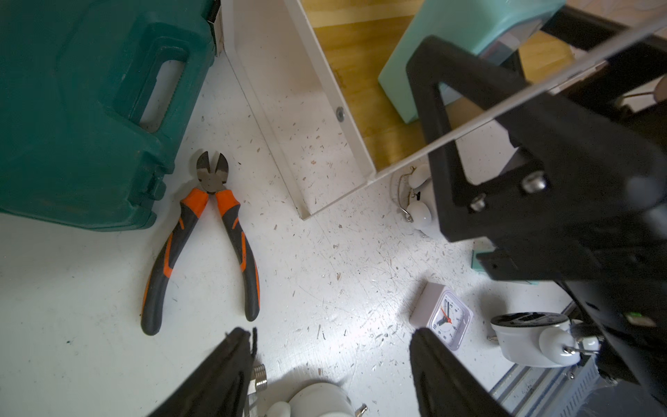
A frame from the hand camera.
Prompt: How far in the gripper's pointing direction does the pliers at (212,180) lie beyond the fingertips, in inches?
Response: 5.9

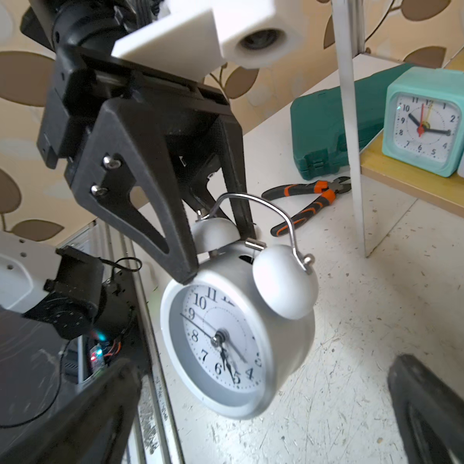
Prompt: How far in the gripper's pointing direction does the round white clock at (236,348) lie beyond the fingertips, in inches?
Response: 1.0

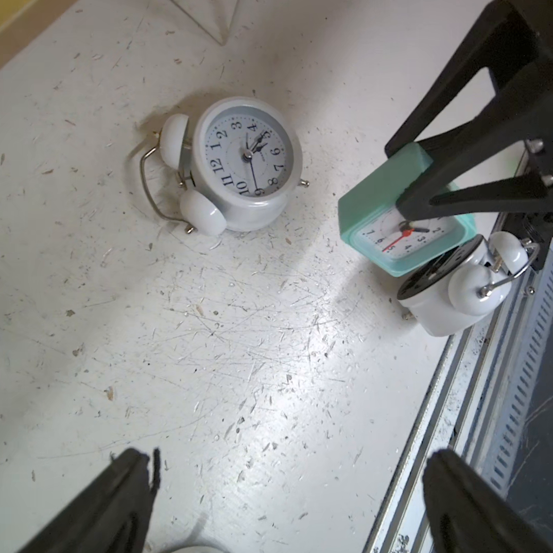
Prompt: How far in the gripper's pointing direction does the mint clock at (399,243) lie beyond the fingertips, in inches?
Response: 5.1

